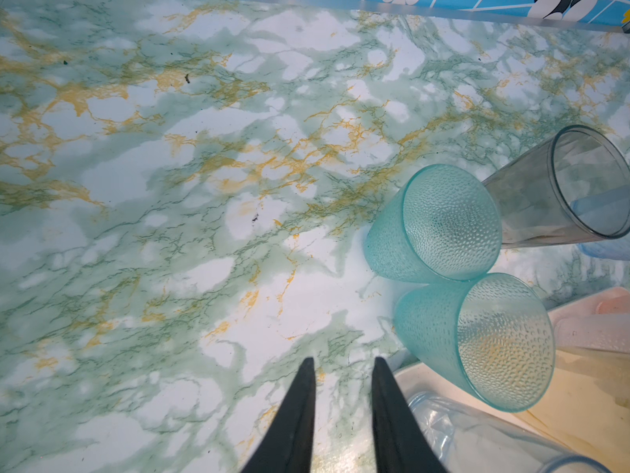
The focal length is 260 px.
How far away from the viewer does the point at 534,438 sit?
0.148 meters

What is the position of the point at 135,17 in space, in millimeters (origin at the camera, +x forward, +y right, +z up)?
(287, -188, 217)

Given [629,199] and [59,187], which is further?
[59,187]

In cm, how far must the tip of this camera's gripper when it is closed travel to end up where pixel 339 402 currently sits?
18.4

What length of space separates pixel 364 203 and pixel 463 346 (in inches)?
6.64

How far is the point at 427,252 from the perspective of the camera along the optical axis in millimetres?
166

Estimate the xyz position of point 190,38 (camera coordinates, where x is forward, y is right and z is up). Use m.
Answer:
(0.293, -0.135, 0.203)

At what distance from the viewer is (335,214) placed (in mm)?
284

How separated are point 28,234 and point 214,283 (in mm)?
146

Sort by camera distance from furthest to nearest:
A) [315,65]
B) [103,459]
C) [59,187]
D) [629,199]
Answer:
[315,65] > [59,187] > [103,459] > [629,199]

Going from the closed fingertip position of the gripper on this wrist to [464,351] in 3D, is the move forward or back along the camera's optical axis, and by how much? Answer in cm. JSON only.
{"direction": "forward", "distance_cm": 6.2}

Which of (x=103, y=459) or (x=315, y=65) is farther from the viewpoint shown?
(x=315, y=65)

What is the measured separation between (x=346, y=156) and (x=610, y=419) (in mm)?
283

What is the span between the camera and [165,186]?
263 mm

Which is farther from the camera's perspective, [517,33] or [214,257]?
[517,33]

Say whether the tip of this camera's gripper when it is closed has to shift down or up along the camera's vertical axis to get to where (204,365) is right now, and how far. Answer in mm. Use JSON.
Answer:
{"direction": "down", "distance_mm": 56}

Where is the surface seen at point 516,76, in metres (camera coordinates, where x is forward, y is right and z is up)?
(0.366, 0.313, 0.232)

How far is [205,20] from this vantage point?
11.80 inches

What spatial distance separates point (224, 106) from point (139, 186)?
111 mm

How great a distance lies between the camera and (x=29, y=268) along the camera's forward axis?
0.237 metres

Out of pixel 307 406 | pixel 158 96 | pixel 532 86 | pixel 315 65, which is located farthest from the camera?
pixel 532 86

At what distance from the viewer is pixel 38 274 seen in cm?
23.7

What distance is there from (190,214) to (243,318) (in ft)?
0.340

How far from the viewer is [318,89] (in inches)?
12.09

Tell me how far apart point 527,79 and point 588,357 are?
0.388 metres

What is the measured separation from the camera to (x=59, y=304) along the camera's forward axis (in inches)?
9.28

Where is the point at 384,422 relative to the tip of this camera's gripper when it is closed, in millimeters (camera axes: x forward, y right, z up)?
(-28, 8, 1)
